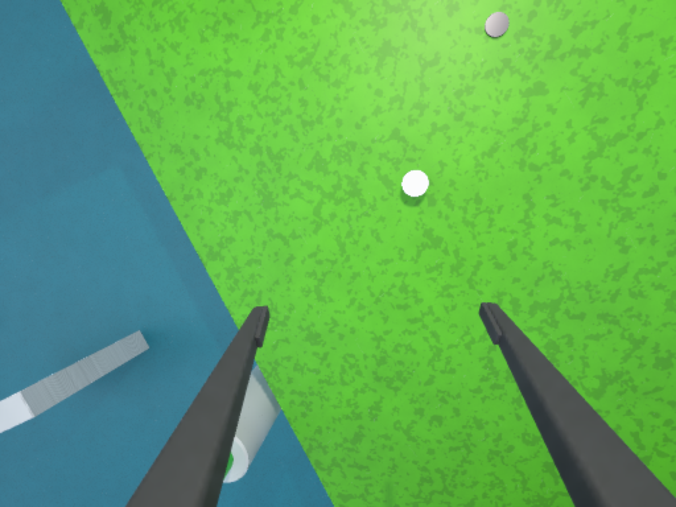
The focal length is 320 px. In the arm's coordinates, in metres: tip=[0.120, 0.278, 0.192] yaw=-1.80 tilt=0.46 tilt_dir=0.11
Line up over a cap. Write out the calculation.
Cap: pixel (415, 182)
Going straight down, the gripper lands at: (391, 233)
Offset right in the picture ≈ 0.026 m
Offset up in the picture ≈ 0.059 m
Picture right, in the arm's axes = (cos(yaw), sin(yaw)) = (cos(-1.80), sin(-1.80)) = (-0.227, -0.974)
Picture up, in the arm's axes = (-sin(yaw), cos(yaw)) = (0.974, -0.227)
Move = offset right * picture right + offset up * picture up = 0.026 * (-0.227, -0.974) + 0.059 * (0.974, -0.227) = (0.052, -0.039) m
New position = tip + move = (0.120, 0.278) + (0.052, -0.039) = (0.172, 0.239) m
Length of the move = sqrt(0.052^2 + (-0.039)^2) = 0.065 m
Lined up before moving (within 0.02 m)? 0.065 >= 0.02, so no
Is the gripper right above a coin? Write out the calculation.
Coin: pixel (497, 24)
Going straight down, the gripper lands at: (391, 233)
Offset right in the picture ≈ 0.107 m
Offset up in the picture ≈ 0.216 m
Picture right, in the arm's axes = (cos(yaw), sin(yaw)) = (cos(-1.80), sin(-1.80)) = (-0.227, -0.974)
Picture up, in the arm's axes = (-sin(yaw), cos(yaw)) = (0.974, -0.227)
Move = offset right * picture right + offset up * picture up = 0.107 * (-0.227, -0.974) + 0.216 * (0.974, -0.227) = (0.186, -0.153) m
New position = tip + move = (0.120, 0.278) + (0.186, -0.153) = (0.306, 0.125) m
Length of the move = sqrt(0.186^2 + (-0.153)^2) = 0.241 m
Lined up (within 0.02 m)? 0.241 >= 0.02, so no
